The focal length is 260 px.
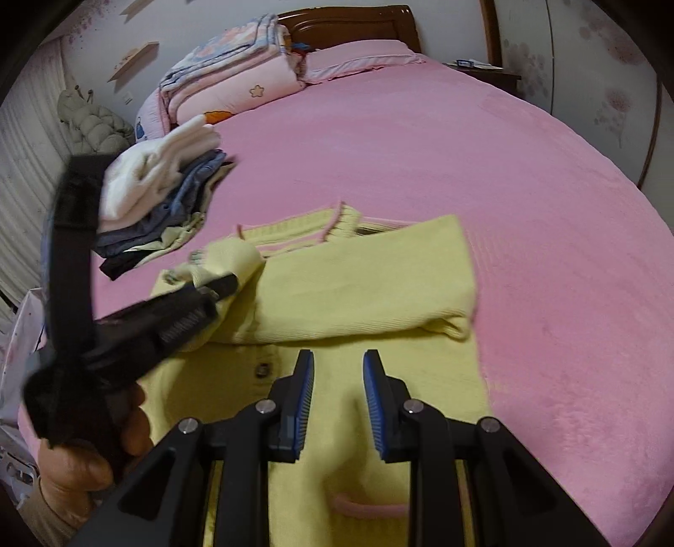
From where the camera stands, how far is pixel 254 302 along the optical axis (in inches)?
8.70

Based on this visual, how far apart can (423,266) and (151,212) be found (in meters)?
0.406

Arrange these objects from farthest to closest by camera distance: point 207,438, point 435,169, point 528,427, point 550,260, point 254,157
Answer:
point 254,157 → point 435,169 → point 550,260 → point 528,427 → point 207,438

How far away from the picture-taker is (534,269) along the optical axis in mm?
175

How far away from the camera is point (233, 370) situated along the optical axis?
0.189 metres

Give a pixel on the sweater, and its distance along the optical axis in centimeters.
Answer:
(358, 286), 21.0 centimeters

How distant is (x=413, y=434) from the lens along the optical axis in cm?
6.7

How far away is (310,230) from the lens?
27.0 cm

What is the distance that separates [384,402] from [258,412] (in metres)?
0.041

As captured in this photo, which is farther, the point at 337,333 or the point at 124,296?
the point at 124,296

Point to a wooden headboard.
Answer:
[349, 21]

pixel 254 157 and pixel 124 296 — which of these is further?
pixel 254 157

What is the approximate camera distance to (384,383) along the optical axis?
89mm

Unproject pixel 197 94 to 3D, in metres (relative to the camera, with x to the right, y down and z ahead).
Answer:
(-0.649, -0.904, 0.797)

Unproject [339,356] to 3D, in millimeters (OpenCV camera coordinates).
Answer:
(1, 48, 180)

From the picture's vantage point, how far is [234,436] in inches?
2.40

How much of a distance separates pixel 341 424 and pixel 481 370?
3.83 inches

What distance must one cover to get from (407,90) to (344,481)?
0.857 m

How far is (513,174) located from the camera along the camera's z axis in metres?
0.255
